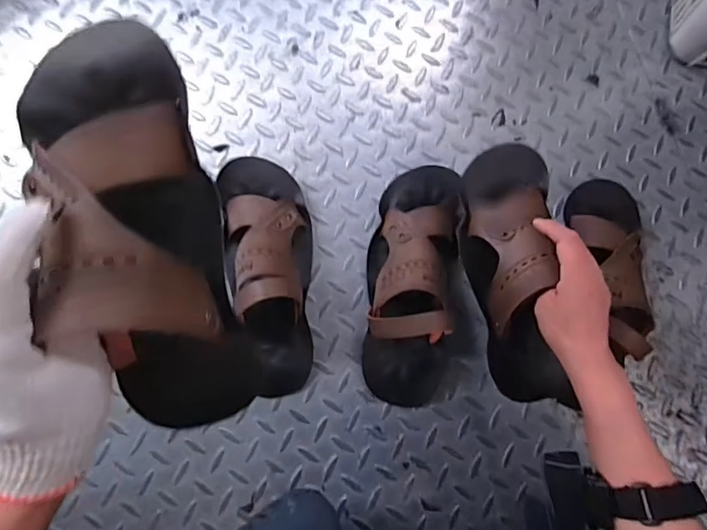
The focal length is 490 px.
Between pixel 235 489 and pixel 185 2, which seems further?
pixel 185 2

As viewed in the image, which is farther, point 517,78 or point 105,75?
point 517,78

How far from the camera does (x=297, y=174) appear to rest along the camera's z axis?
64.6 cm

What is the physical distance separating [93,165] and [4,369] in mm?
113

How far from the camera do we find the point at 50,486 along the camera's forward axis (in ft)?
0.933

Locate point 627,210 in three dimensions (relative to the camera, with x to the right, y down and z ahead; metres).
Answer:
(0.353, -0.072, 0.599)

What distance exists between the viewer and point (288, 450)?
2.003ft

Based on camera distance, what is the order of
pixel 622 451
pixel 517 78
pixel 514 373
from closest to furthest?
pixel 622 451, pixel 514 373, pixel 517 78

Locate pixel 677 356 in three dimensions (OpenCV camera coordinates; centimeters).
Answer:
(41.5, 11.4, 61.0)

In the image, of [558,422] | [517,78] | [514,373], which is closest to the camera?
[514,373]

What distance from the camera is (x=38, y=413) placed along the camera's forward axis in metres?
0.269

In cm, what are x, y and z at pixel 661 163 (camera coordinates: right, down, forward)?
(42.8, -14.2, 63.8)

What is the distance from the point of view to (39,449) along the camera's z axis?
27.6 cm

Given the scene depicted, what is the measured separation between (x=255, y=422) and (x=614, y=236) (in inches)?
19.42

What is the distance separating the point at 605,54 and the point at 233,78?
0.535 meters

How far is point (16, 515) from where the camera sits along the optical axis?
0.917 ft

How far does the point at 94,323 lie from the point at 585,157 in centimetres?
61.3

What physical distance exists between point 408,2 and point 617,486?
25.34 inches

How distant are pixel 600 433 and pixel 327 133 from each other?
1.540 feet

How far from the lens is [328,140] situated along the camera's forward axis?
65.2 cm

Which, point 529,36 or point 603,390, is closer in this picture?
point 603,390

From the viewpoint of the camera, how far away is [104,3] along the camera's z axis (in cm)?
68.7

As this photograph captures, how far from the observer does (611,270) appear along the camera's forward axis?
0.551 m
